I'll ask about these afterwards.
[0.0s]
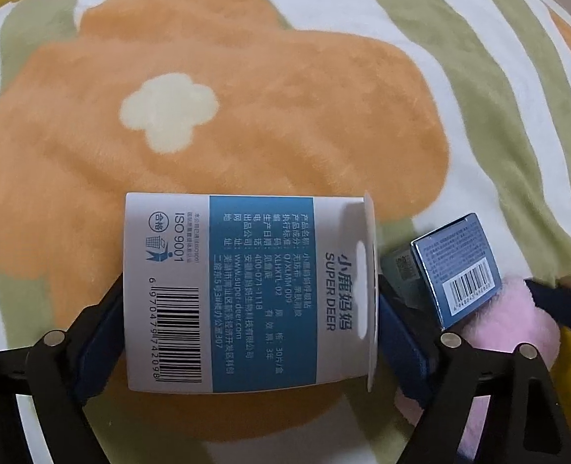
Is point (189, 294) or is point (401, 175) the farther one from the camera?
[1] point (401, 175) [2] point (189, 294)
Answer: 1
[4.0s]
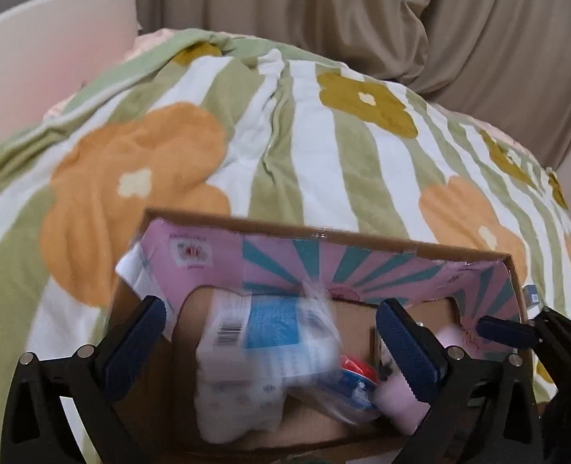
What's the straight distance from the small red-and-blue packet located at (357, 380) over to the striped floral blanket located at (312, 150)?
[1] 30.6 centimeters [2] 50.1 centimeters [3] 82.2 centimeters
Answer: 1
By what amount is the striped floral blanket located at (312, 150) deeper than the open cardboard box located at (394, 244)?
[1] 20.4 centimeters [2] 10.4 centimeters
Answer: 1
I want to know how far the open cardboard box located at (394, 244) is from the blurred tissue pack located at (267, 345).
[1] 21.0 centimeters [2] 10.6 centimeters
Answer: 2
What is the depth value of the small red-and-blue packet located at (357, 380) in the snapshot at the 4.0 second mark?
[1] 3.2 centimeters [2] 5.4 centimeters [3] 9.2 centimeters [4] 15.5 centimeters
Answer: 4
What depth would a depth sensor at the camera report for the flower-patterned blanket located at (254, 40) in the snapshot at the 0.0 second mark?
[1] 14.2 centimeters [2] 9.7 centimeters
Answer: 1
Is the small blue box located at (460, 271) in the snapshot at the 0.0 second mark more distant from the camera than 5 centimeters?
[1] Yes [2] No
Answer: 1
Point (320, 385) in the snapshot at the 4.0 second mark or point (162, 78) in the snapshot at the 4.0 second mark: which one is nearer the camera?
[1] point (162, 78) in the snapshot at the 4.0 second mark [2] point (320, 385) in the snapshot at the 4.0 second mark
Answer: 2
